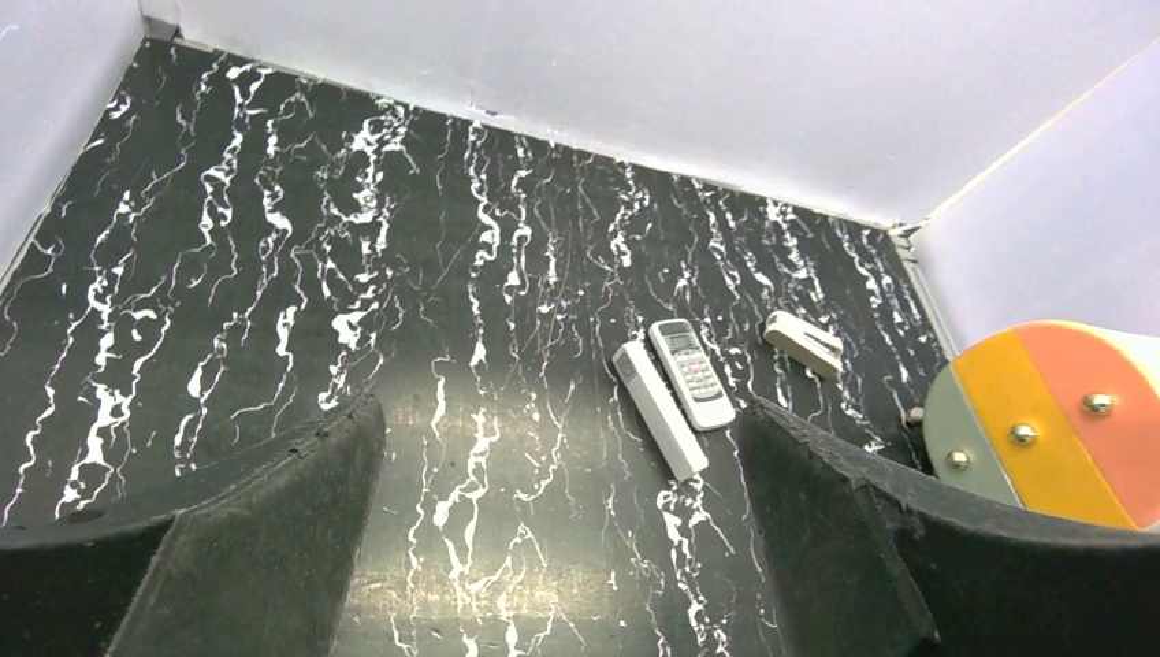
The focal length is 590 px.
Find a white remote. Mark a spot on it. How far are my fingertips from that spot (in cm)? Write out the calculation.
Where the fingertips would meet: at (559, 404), depth ≈ 14.9 cm
White remote: at (694, 379), depth ≈ 65.3 cm
Forward = object depth − fingertip depth = 65.3 − 14.9 = 50.4 cm
Right of the fingertips ≈ 14.0 cm
Down from the fingertips ≈ 3.2 cm
Straight-line distance = √(forward² + right² + down²) = √(50.4² + 14.0² + 3.2²) = 52.4 cm
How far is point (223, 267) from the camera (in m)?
0.538
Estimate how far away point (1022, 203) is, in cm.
88.8
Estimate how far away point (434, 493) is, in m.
0.500
